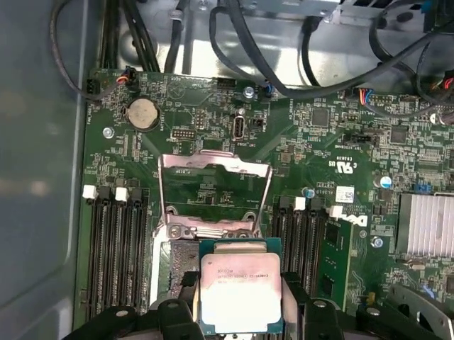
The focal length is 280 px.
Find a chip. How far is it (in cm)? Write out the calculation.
Position in the image: (320, 115)
Endpoints: (320, 108), (320, 125)
Span in the image = 125 − 108 = 17 px
Actual span ≈ 1.2 cm
Depth = focal length × actual span ÷ span in the image = 280 × 1.2 ÷ 17 = 19.8 cm
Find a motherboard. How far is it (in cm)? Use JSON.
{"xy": [358, 201], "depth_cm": 20.0}
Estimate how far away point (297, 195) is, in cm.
20.0
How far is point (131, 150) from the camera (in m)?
0.194
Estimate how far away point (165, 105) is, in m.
0.195
